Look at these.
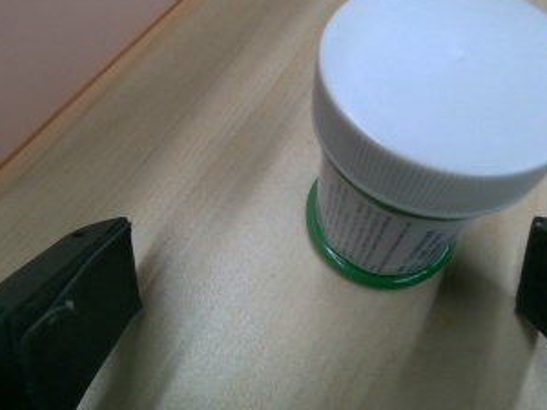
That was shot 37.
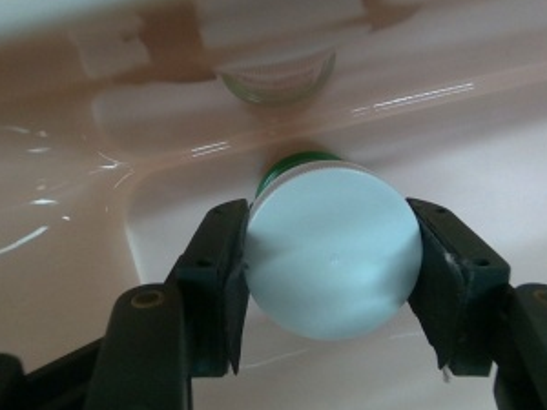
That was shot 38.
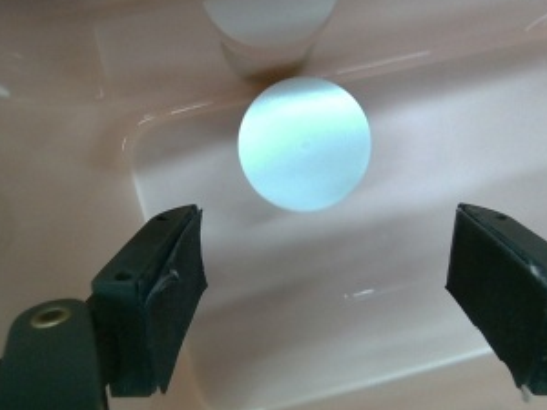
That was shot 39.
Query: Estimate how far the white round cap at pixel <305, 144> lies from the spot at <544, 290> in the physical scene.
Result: I get 7 cm.
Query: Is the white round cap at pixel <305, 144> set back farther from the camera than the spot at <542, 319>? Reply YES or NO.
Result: YES.
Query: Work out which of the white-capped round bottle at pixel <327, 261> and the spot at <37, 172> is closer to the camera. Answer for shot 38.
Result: It's the white-capped round bottle at pixel <327, 261>.
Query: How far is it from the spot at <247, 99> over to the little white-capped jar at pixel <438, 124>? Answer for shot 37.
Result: They're about 8 cm apart.
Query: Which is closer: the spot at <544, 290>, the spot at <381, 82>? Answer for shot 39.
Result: The spot at <544, 290> sits closer.
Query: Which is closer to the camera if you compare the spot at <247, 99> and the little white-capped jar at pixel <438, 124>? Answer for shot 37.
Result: The little white-capped jar at pixel <438, 124>.
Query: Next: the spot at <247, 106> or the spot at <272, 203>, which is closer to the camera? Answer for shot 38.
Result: Going with the spot at <272, 203>.
